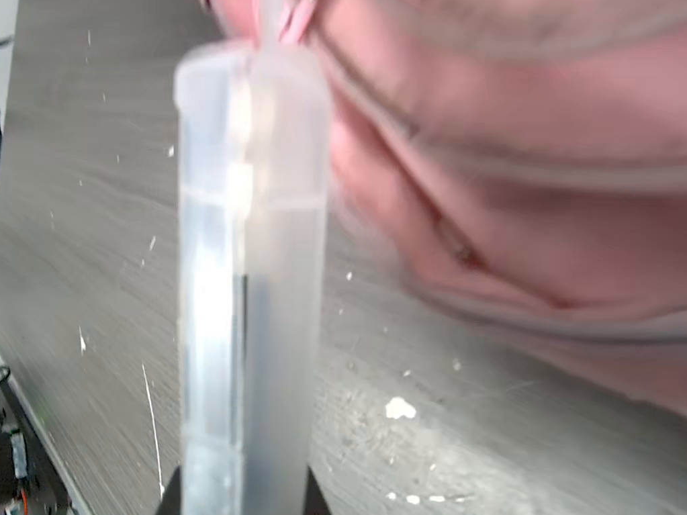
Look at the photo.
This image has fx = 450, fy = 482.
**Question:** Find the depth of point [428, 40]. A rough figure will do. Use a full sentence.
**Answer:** Looking through the camera, point [428, 40] is about 10cm away.

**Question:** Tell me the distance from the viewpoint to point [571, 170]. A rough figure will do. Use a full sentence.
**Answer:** Point [571, 170] sits 10cm from the camera.

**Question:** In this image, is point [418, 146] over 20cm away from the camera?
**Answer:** nope

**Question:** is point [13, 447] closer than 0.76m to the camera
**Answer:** yep

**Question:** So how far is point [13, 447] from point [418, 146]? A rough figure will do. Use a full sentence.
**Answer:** The real-world distance between point [13, 447] and point [418, 146] is approximately 48cm.

